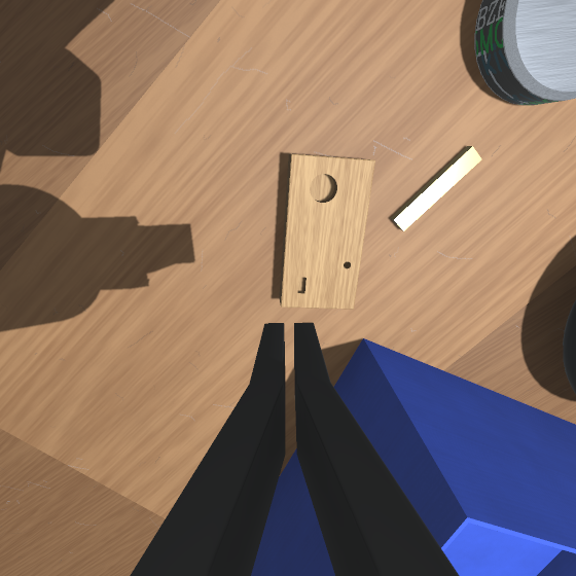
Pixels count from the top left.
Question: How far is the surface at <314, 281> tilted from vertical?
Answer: 90°

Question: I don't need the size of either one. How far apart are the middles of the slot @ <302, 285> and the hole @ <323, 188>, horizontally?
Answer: 7 cm

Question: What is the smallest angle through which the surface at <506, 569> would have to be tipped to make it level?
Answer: 0°

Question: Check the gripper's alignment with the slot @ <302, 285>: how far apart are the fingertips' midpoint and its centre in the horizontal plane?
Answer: 3 cm

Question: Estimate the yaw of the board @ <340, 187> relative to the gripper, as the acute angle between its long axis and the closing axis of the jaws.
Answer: 85°

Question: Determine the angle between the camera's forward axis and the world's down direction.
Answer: 22°

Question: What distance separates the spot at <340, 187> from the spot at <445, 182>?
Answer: 8 cm

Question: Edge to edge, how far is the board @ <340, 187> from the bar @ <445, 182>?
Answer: 2 cm

